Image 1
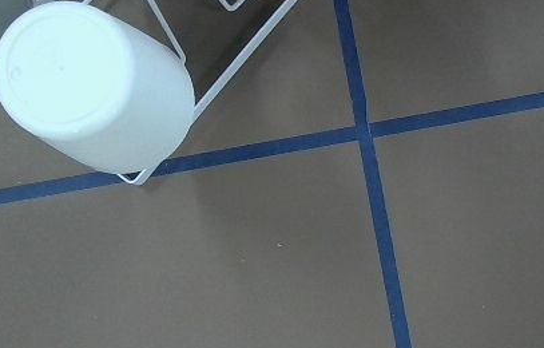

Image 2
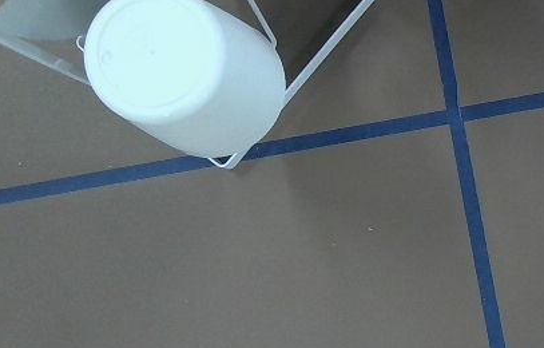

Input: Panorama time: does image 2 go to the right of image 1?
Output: no
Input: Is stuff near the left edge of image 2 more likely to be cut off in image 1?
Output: yes
